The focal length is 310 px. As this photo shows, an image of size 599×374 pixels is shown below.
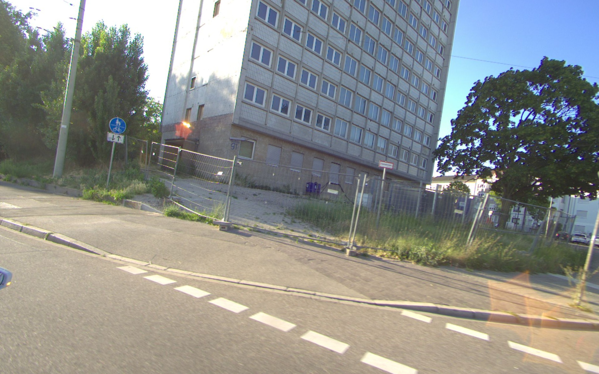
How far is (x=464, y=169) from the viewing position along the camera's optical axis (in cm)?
2432

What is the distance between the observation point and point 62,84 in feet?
58.8

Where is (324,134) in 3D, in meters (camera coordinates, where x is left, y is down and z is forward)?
(-2.01, -4.93, 25.78)

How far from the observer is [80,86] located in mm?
16632

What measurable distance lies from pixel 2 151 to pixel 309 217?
2206cm

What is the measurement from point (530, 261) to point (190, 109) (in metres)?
25.5

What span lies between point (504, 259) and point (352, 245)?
4678 millimetres

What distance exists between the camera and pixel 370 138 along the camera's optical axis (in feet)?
107

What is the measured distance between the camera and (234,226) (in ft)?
30.3

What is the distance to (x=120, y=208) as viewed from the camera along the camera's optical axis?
1016 centimetres

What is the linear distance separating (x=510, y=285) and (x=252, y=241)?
6257 mm

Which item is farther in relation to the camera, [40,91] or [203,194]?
[40,91]

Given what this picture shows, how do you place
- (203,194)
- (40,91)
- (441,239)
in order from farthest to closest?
(40,91) > (203,194) > (441,239)

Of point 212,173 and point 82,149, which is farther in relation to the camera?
point 212,173

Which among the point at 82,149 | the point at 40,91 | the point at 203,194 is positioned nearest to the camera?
the point at 203,194

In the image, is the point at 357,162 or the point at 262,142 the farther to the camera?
the point at 357,162

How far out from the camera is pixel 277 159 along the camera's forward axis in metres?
23.0

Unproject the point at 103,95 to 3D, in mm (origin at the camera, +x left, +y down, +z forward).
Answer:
(10291, -4999, 16010)

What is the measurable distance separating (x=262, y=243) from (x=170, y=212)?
3.80 metres

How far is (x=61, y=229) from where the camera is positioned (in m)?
6.70

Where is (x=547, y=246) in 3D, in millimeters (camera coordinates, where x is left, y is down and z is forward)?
(-9872, 1964, 12312)

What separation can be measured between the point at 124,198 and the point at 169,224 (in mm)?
3544

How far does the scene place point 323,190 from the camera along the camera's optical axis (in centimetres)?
2639
